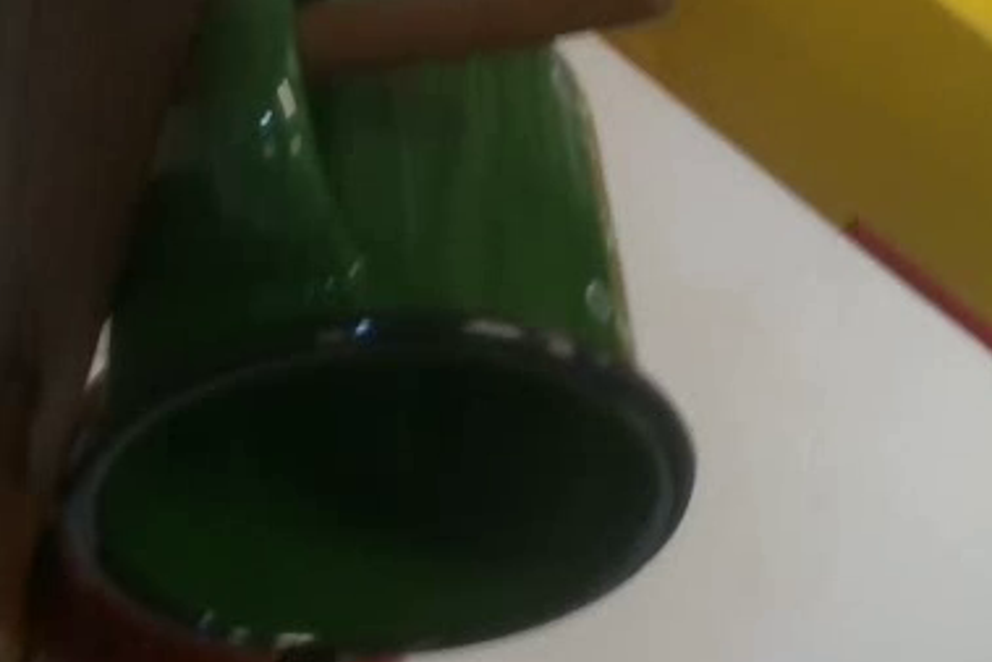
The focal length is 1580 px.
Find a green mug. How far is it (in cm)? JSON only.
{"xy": [388, 438], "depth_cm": 27.4}
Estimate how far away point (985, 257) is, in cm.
90.6
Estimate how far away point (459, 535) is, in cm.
26.2
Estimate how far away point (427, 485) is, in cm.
26.9
